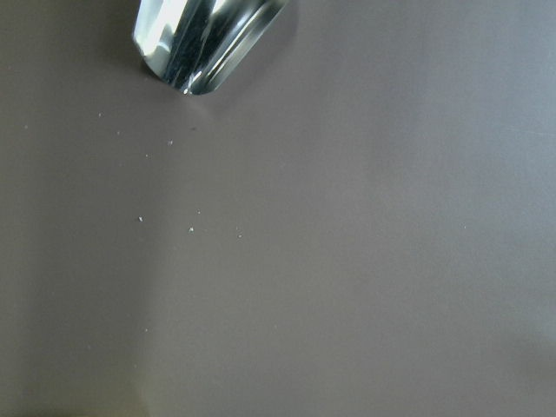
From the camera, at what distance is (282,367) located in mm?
331

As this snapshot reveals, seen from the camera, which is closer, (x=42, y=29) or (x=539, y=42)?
(x=42, y=29)

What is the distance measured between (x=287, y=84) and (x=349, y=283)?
0.548ft

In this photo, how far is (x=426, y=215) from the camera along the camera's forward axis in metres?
0.329

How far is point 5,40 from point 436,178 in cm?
34.5

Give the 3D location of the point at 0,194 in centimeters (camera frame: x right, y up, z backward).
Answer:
(-21.0, 1.0, -30.1)

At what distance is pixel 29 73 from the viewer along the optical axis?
0.970 ft

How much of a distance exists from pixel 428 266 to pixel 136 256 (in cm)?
23.6

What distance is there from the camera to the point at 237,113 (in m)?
0.310

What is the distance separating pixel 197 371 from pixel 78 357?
0.094 metres

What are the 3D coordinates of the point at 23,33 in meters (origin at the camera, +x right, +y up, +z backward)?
(-0.187, 0.128, -0.293)

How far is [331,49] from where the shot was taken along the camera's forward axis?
31.2 cm

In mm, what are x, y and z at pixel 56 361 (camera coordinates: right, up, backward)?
(-175, -122, -316)

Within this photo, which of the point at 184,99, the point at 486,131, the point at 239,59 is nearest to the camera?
the point at 239,59

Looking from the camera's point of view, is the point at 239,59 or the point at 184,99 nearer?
the point at 239,59

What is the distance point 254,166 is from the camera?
1.033 feet

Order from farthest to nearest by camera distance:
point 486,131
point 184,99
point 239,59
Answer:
point 486,131, point 184,99, point 239,59

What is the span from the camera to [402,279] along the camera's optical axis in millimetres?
333

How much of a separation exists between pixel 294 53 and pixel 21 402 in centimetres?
34.9

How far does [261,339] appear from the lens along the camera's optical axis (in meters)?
0.328

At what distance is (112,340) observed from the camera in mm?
318

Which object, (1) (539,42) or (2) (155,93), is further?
(1) (539,42)

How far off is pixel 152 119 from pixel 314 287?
18.3 centimetres
